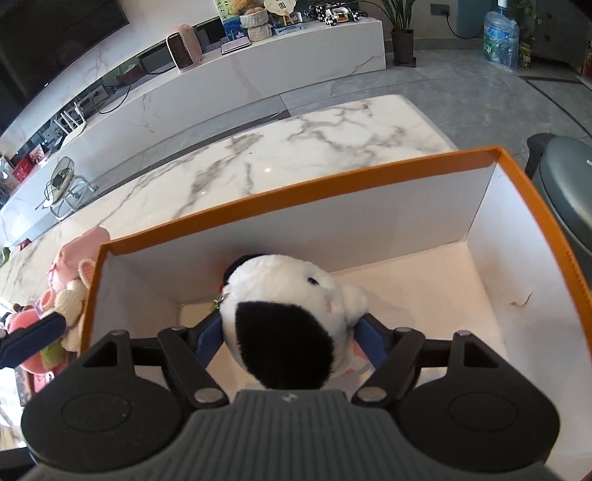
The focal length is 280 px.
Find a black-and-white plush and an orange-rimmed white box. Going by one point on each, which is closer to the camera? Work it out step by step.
Black-and-white plush: pixel (285, 318), depth ~ 10.4 cm
Orange-rimmed white box: pixel (296, 189), depth ~ 15.3 cm
Compare the depths: 10.4 < 15.3
Closer: black-and-white plush
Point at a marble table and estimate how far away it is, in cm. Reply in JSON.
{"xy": [258, 159], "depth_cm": 35.8}
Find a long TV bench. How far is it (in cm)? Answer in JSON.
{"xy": [258, 70], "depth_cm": 113.9}
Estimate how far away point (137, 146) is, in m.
1.281
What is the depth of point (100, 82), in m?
1.098
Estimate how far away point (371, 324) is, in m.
0.105
